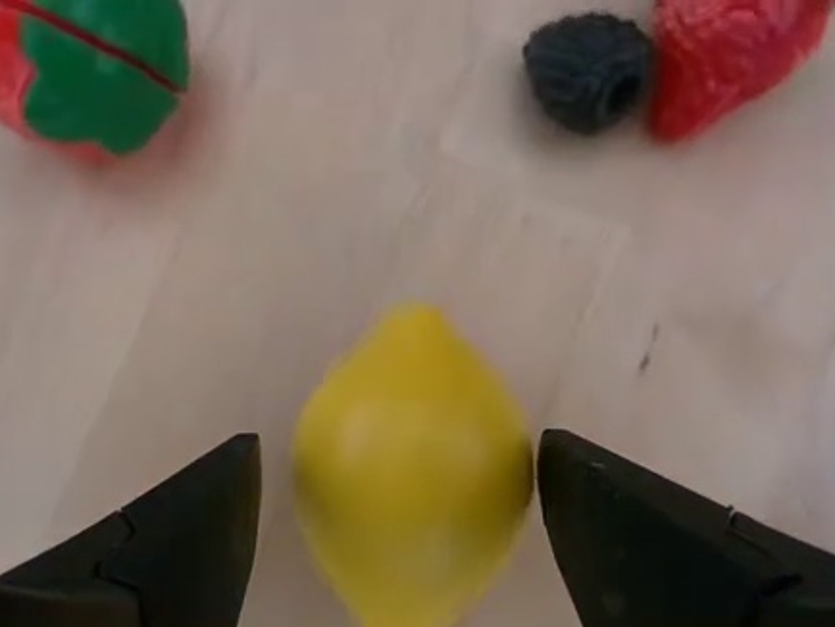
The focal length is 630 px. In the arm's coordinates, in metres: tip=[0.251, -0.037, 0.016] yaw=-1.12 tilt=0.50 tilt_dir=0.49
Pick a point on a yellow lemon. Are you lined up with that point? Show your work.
Yellow lemon: pixel (414, 474)
Spot straight below the gripper: (386, 461)
Offset right in the picture ≈ 0.004 m
Offset up in the picture ≈ -0.002 m
Picture right, in the arm's axes = (cos(yaw), sin(yaw)) = (cos(-1.12), sin(-1.12)) = (0.436, -0.900)
Picture up, in the arm's axes = (-sin(yaw), cos(yaw)) = (0.900, 0.436)
Move = offset right × picture right + offset up × picture up = 0.004 × (0.436, -0.900) + (-0.002) × (0.900, 0.436) = (0.000, -0.004) m
Target = tip + move = (0.251, -0.037) + (0.000, -0.004) = (0.251, -0.041) m
Distance to move = √(0.000² + (-0.004)²) = 0.004 m
Lined up (within 0.02 m)? 0.004 < 0.02, so yes
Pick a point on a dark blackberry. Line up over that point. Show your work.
Dark blackberry: pixel (591, 72)
Spot straight below the gripper: (386, 461)
Offset right in the picture ≈ 0.044 m
Offset up in the picture ≈ 0.079 m
Picture right, in the arm's axes = (cos(yaw), sin(yaw)) = (cos(-1.12), sin(-1.12)) = (0.436, -0.900)
Picture up, in the arm's axes = (-sin(yaw), cos(yaw)) = (0.900, 0.436)
Move = offset right × picture right + offset up × picture up = 0.044 × (0.436, -0.900) + 0.079 × (0.900, 0.436) = (0.090, -0.005) m
Target = tip + move = (0.251, -0.037) + (0.090, -0.005) = (0.341, -0.042) m
Distance to move = √(0.090² + (-0.005)²) = 0.090 m
Lined up before moving (within 0.02 m)? 0.090 ≥ 0.02, so no
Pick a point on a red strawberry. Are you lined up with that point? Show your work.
Red strawberry: pixel (732, 60)
Spot straight below the gripper: (386, 461)
Offset right in the picture ≈ 0.069 m
Offset up in the picture ≈ 0.078 m
Picture right, in the arm's axes = (cos(yaw), sin(yaw)) = (cos(-1.12), sin(-1.12)) = (0.436, -0.900)
Picture up, in the arm's axes = (-sin(yaw), cos(yaw)) = (0.900, 0.436)
Move = offset right × picture right + offset up × picture up = 0.069 × (0.436, -0.900) + 0.078 × (0.900, 0.436) = (0.100, -0.028) m
Target = tip + move = (0.251, -0.037) + (0.100, -0.028) = (0.351, -0.065) m
Distance to move = √(0.100² + (-0.028)²) = 0.104 m
Lined up (within 0.02 m)? 0.104 ≥ 0.02, so no
